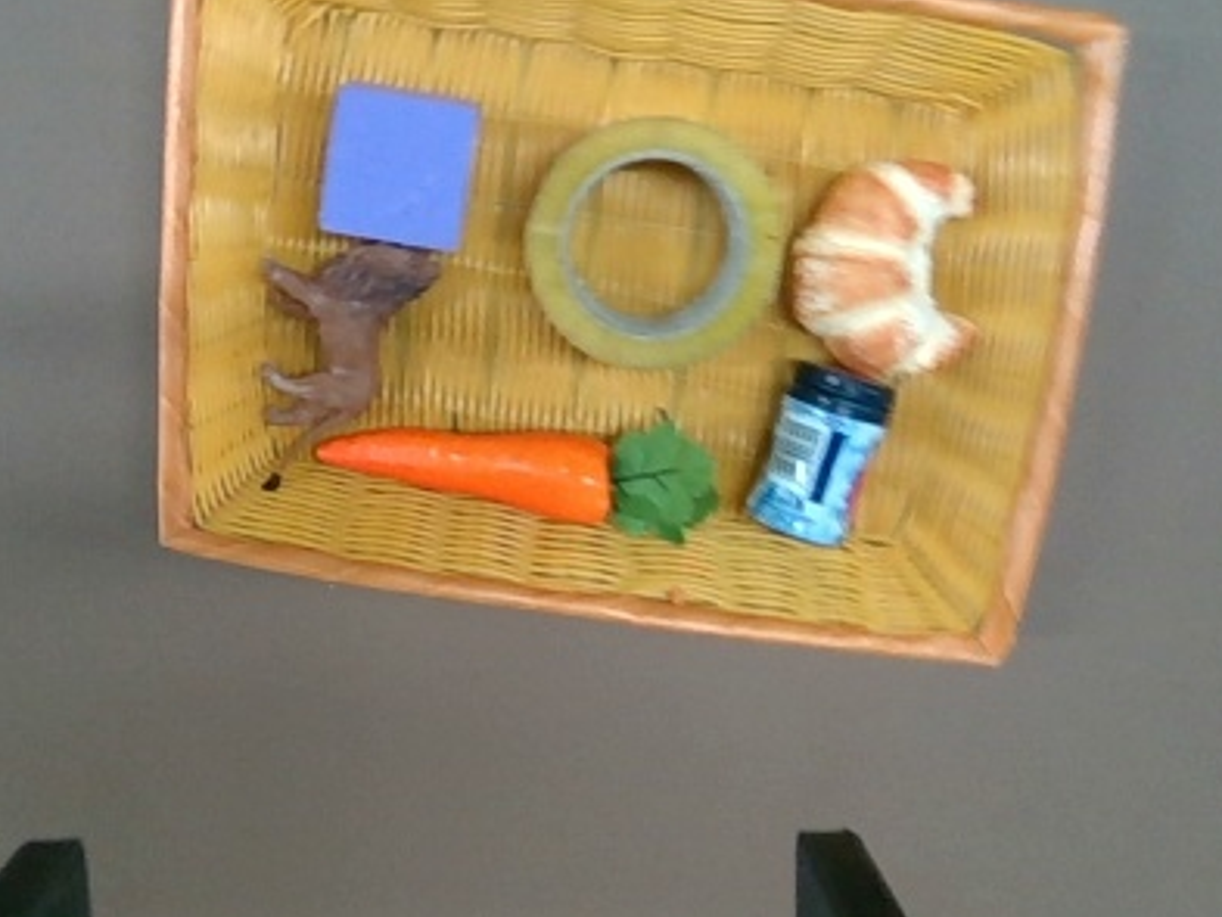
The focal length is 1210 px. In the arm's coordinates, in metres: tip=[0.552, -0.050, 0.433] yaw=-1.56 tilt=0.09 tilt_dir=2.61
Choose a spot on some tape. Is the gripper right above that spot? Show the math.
Tape: pixel (688, 334)
Spot straight below the gripper: (537, 366)
Gap right in the image ≈ 0.069 m
Gap up in the image ≈ 0.019 m
Image right, in the arm's axes = (cos(yaw), sin(yaw)) = (cos(-1.56), sin(-1.56)) = (0.011, -1.000)
Image up, in the arm's axes = (-sin(yaw), cos(yaw)) = (1.000, 0.011)
Move = gap right × image right + gap up × image up = 0.069 × (0.011, -1.000) + 0.019 × (1.000, 0.011) = (0.020, -0.069) m
Goal = tip + move = (0.552, -0.050) + (0.020, -0.069) = (0.572, -0.119) m
Length of the move = √(0.020² + (-0.069)²) = 0.072 m
Lined up (within 0.02 m)? 0.072 ≥ 0.02, so no
